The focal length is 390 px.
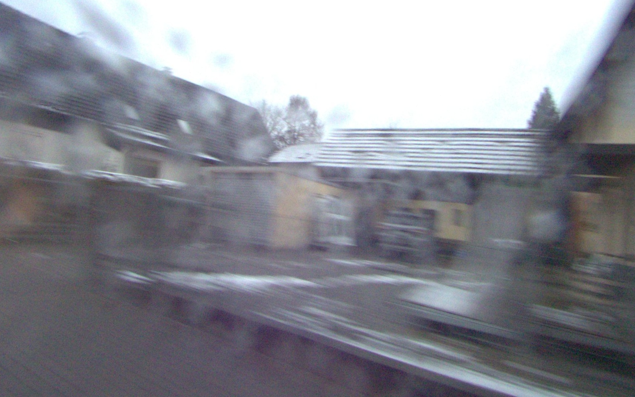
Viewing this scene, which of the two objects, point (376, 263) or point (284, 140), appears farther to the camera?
point (284, 140)

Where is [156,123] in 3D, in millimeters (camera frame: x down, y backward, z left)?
(-4120, -22183, 9191)

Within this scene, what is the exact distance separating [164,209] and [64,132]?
1660cm

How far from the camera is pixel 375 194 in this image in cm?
1993

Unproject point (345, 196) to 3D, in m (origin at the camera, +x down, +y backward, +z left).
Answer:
(-0.07, -16.23, -1.11)

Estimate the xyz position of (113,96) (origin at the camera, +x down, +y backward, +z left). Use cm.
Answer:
(-528, -2072, 1096)

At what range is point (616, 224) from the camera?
9426mm

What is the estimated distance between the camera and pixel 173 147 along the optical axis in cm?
2023

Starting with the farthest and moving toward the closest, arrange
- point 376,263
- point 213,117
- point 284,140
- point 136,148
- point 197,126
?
point 284,140
point 213,117
point 197,126
point 136,148
point 376,263

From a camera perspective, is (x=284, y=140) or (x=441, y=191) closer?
(x=441, y=191)

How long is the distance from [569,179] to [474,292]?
30.4 feet

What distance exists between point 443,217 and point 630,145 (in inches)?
398

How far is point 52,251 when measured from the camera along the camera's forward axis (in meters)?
7.15

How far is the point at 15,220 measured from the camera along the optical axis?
8089 mm

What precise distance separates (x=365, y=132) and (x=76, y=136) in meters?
14.3

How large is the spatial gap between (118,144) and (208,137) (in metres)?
8.06

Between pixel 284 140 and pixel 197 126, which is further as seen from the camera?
pixel 284 140

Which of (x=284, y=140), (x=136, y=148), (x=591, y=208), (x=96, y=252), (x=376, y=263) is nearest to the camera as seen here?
(x=96, y=252)

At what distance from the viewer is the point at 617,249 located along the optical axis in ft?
30.8

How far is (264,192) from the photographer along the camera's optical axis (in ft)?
40.2

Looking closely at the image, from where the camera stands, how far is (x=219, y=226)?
410cm

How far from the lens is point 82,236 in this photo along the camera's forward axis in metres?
9.22

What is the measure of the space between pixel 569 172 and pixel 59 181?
39.8 feet
